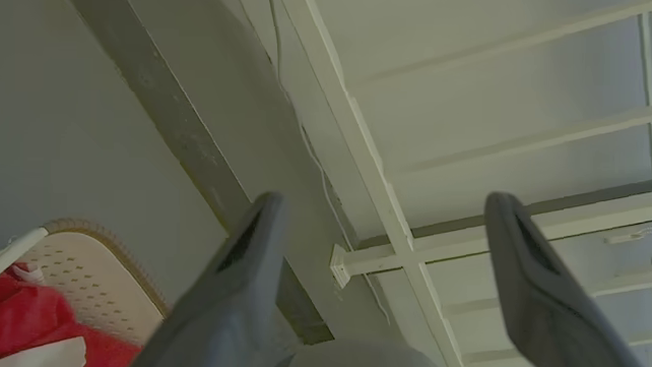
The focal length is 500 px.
Q1. Depth of pixel (350, 236) from the viewer? Use a full sentence.
A1. Looking through the camera, pixel (350, 236) is about 123 cm away.

Q2. Would you say pixel (327, 252) is behind pixel (237, 35), depth-wise, from the camera's view? (Y/N)
A2. Y.

Q3. Work out how far pixel (332, 11) is from the camera's viewpoint. Use a full sentence.
A3. Pixel (332, 11) sits 103 cm from the camera.

Q4. Please tell me the depth of pixel (456, 288) as seen from the camera. Use a full sentence.
A4. The distance between the lens and pixel (456, 288) is 134 cm.

Q5. camera to pixel (568, 94) distance pls
Use a full sentence.
A5. The distance from the camera to pixel (568, 94) is 100 cm.

